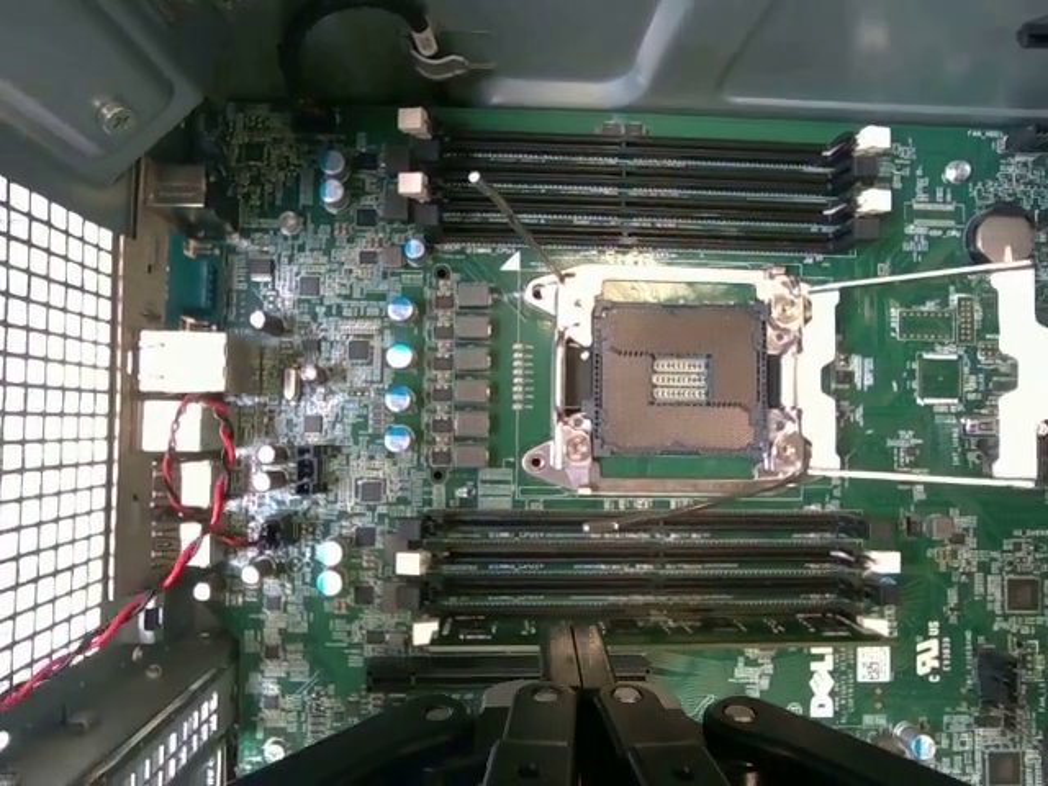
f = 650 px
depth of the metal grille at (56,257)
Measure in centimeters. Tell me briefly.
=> From the viewpoint of this photo, the metal grille at (56,257) is 15.0cm away.
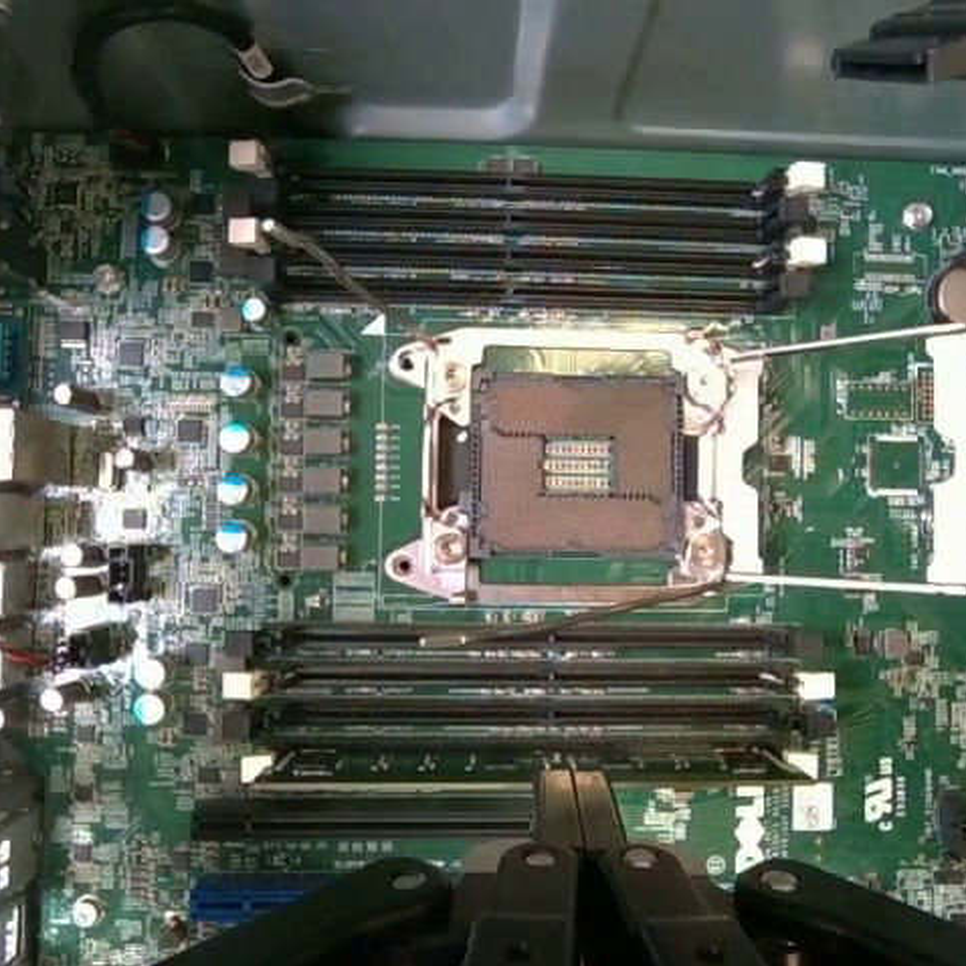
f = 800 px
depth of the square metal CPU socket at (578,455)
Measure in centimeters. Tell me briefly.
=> From the viewpoint of this photo, the square metal CPU socket at (578,455) is 22.3cm away.
